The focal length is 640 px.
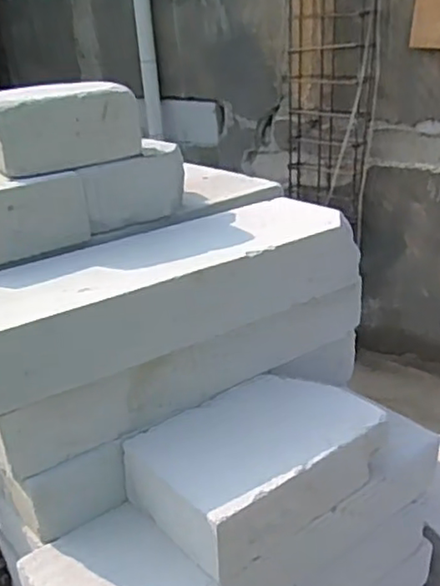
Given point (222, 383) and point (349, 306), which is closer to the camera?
point (222, 383)

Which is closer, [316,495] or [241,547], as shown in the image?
[241,547]

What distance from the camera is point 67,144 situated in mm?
916

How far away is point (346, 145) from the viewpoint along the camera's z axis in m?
2.836

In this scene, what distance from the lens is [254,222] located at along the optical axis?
1001 mm

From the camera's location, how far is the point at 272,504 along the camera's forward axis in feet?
2.400

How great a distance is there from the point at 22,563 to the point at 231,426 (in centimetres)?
33.6

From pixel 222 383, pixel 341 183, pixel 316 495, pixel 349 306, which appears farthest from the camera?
pixel 341 183

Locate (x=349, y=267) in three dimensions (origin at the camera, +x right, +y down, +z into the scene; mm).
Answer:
(202, -38, 1015)

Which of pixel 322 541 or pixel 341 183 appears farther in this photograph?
pixel 341 183

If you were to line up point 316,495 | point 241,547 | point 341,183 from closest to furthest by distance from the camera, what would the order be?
point 241,547 < point 316,495 < point 341,183

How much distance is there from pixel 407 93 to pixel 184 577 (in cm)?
238.4

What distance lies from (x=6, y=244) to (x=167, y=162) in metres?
0.292

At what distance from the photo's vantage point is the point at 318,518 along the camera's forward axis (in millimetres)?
811

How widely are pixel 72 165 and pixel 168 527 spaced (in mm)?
520

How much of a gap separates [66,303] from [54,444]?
0.179m

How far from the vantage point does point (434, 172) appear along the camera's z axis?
2704mm

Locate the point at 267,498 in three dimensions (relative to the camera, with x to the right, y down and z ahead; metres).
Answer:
(0.055, 0.240, 0.724)

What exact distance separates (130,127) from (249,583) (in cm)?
65.7

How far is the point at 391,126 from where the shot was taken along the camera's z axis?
2756 mm

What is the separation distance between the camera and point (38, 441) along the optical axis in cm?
76.4

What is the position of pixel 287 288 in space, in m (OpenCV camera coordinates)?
(0.098, -0.004, 0.942)

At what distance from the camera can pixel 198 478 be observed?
0.821m
